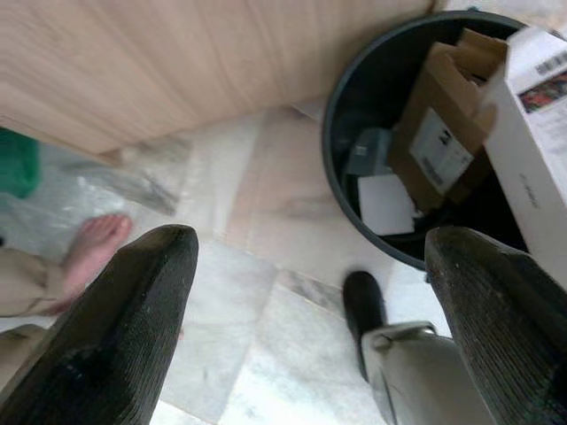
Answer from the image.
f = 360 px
Operator: What's the distance to pixel (411, 258) from the camera position?
Robot: Around 0.371 m.
Operator: the depth at pixel (422, 147)?
Robot: Around 0.512 m.
Operator: What is the distance between the camera and pixel (329, 248)?
Robot: Around 0.646 m.
Operator: What is the depth value of pixel (311, 20)?
Robot: Around 0.383 m.
Operator: How far is pixel (422, 147) away from pixel (329, 248)?
Robot: Around 0.239 m.
